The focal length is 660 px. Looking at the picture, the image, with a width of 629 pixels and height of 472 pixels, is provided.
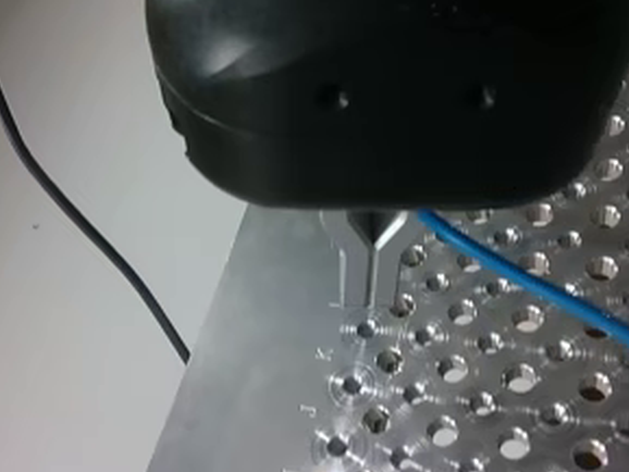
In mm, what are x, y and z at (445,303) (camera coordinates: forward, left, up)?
(217, -43, -22)

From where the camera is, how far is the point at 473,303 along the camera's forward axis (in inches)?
8.43

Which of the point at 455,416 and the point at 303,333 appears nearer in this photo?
the point at 455,416

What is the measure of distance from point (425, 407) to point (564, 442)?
0.132 ft

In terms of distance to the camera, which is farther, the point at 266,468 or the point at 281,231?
the point at 281,231

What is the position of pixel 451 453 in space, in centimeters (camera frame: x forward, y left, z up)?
(19.0, -4.0, -6.3)

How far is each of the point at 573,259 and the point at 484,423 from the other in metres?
0.061

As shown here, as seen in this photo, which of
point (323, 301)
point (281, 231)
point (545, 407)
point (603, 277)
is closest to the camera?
point (545, 407)

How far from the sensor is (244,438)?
0.692ft

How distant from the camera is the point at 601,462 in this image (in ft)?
0.583

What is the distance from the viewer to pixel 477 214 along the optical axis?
233 millimetres

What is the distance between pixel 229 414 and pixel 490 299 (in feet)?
0.307

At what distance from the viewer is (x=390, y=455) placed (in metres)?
0.194

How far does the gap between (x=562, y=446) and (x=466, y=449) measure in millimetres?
26

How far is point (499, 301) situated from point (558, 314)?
0.060ft

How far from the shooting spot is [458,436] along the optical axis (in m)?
0.192

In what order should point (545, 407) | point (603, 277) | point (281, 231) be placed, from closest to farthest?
point (545, 407) < point (603, 277) < point (281, 231)

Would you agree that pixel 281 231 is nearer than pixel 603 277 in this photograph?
No

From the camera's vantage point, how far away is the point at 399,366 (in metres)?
0.209

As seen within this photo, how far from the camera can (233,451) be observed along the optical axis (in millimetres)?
209

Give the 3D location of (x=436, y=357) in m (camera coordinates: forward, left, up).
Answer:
(0.207, -0.039, -0.039)

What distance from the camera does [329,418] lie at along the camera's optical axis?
0.676 ft

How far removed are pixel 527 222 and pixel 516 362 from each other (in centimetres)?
5.1
